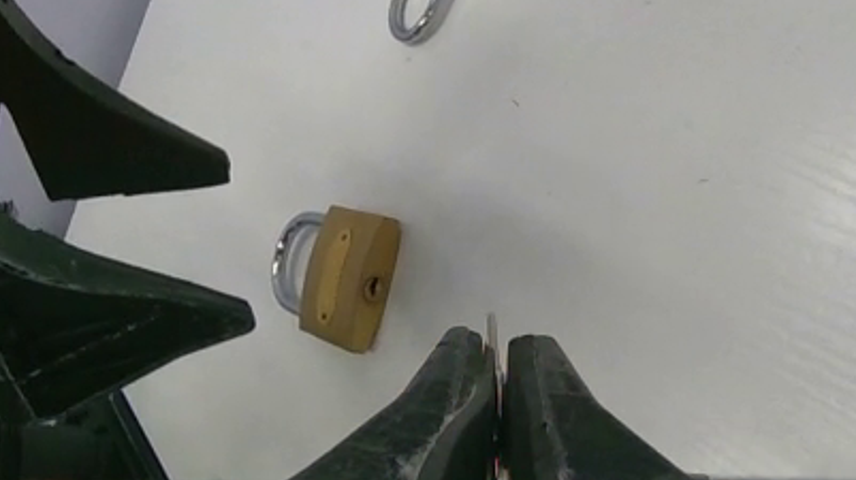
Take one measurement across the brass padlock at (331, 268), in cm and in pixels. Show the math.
Physical size ≈ 6.4 cm
Opposite edges: (317, 336), (345, 209)
Size in the image = sqrt((345 - 317)^2 + (336 - 209)^2) = 130 px
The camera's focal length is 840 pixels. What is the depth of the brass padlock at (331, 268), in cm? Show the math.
Distance from the camera = focal length * physical size / size in the image = 840 * 6.4 / 130 = 41.4 cm
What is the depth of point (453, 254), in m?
0.374
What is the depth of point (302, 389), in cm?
43.7
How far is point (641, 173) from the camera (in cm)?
31.1
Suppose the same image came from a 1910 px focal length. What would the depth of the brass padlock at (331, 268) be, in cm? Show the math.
Distance from the camera = focal length * physical size / size in the image = 1910 * 6.4 / 130 = 94.0 cm
